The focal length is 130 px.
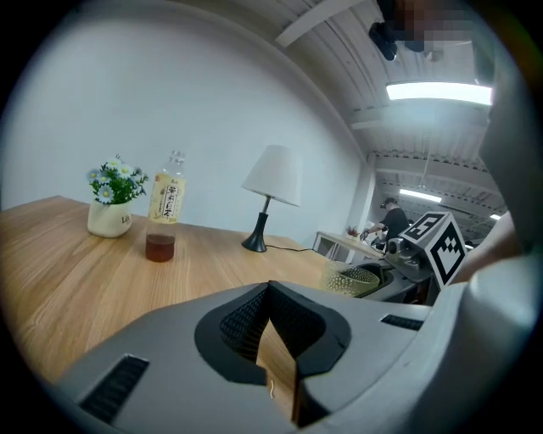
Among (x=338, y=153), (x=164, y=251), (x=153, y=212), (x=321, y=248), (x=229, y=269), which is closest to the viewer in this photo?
(x=153, y=212)

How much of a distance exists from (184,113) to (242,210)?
0.87 meters

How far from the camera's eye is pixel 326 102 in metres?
1.14

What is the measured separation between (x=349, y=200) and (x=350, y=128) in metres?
1.18

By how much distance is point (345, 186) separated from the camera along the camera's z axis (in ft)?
6.07

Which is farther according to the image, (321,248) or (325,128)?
(321,248)

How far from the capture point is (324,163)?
4.663 feet

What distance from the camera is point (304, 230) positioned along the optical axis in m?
1.50

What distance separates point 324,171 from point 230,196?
1159 millimetres

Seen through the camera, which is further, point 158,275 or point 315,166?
point 315,166

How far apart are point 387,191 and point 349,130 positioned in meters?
2.92

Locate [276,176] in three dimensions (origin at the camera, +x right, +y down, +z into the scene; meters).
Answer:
(0.014, -0.100, 0.323)

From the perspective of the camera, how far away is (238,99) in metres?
0.79

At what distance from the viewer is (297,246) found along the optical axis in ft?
1.95

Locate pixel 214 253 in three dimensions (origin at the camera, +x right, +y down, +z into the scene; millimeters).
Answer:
(-152, 102, 318)

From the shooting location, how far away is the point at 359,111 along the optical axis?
4.215ft

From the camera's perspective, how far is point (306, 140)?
1200mm
